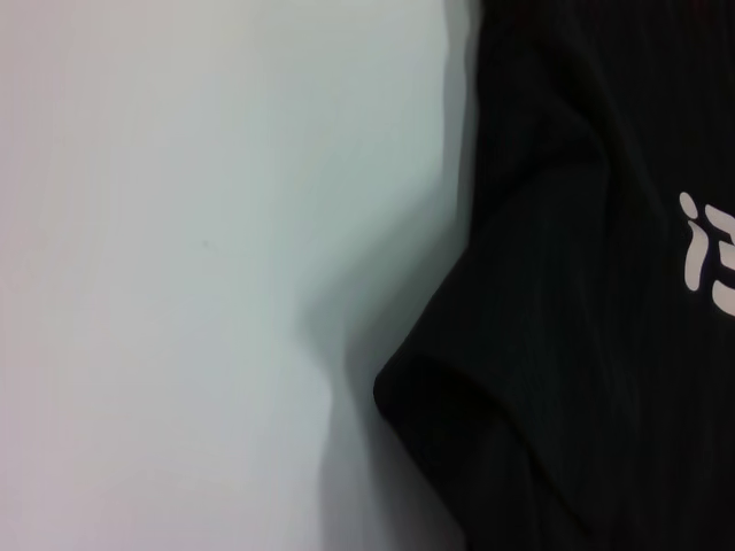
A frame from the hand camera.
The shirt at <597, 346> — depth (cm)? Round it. 25 centimeters
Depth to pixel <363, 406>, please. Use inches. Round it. 8 inches
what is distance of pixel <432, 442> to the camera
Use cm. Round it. 19 centimeters
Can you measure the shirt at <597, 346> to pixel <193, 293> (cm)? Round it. 15 centimeters
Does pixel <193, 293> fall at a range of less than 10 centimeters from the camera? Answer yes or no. no
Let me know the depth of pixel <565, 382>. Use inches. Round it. 9 inches
